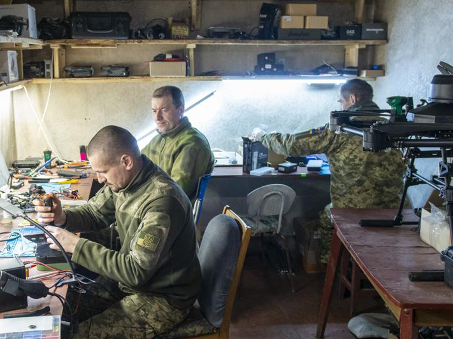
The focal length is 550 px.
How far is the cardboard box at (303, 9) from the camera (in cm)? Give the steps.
Edges: (285, 9), (317, 9)
Physical size ≈ 26.9 cm
Apparent size = 317 - 285 = 32 px
Distance = focal length · physical size / apparent size = 550 · 26.9 / 32 = 462.3 cm
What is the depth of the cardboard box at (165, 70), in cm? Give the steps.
Edges: (148, 69), (186, 69)
Physical size ≈ 31.7 cm
Apparent size = 186 - 148 = 38 px
Distance = focal length · physical size / apparent size = 550 · 31.7 / 38 = 458.8 cm
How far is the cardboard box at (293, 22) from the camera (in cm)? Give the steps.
Edges: (280, 22), (304, 22)
Physical size ≈ 20.4 cm
Apparent size = 304 - 280 = 24 px
Distance = focal length · physical size / apparent size = 550 · 20.4 / 24 = 467.5 cm
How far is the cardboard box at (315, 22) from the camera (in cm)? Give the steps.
Edges: (304, 21), (328, 23)
Physical size ≈ 20.5 cm
Apparent size = √((328 - 304)² + (23 - 21)²) = 24 px
Distance = focal length · physical size / apparent size = 550 · 20.5 / 24 = 469.8 cm
